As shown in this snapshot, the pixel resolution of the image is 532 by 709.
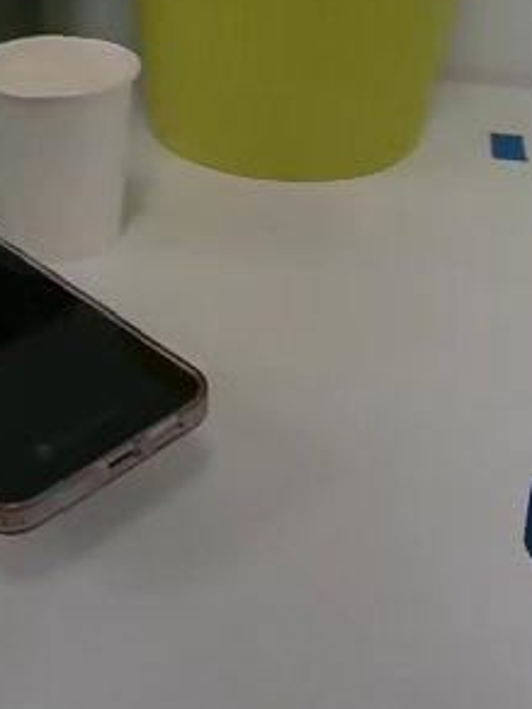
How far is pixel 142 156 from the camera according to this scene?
0.503 meters

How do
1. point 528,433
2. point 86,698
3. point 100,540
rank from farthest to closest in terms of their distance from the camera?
1. point 528,433
2. point 100,540
3. point 86,698

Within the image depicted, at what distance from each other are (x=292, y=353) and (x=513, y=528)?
0.345ft

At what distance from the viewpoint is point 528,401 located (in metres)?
0.359

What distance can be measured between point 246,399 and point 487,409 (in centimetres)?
8.6

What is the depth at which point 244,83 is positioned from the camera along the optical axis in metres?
0.458

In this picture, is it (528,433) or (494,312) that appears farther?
(494,312)

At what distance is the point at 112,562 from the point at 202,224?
0.205 metres

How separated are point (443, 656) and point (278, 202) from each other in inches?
10.16

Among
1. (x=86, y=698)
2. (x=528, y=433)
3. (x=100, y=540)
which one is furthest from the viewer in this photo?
(x=528, y=433)

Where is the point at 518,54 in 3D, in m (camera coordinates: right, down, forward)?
(0.164, -0.196, 0.616)

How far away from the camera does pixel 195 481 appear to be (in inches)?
12.32

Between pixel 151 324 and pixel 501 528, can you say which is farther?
pixel 151 324

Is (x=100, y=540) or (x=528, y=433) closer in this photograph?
(x=100, y=540)

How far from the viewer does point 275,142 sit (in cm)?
47.6

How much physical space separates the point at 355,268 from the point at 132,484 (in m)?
0.164

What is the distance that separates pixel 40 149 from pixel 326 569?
7.79 inches

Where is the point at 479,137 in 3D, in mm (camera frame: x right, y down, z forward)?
(122, -126, 550)

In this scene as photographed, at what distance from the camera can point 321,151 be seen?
1.579 ft

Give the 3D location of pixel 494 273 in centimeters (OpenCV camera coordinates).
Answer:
(10.0, -3.7, 43.0)

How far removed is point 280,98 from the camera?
1.510 ft

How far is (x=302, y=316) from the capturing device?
391 millimetres

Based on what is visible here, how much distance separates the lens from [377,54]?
17.93 inches
